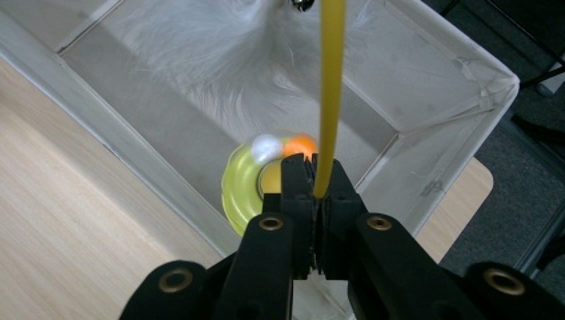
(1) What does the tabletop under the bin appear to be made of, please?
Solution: Wood or wood-look laminate
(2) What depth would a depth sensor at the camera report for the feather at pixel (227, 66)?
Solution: 16.8in
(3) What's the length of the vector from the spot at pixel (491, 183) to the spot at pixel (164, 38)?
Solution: 21.2in
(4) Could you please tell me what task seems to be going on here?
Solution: Picking objects from a bin
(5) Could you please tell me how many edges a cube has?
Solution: A cube has 12 edges.
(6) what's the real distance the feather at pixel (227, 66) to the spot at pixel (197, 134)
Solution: 4.3in
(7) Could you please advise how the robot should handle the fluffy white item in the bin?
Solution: Gently, with a light grip
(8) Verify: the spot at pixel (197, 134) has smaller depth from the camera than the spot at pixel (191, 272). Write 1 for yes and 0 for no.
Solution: 0
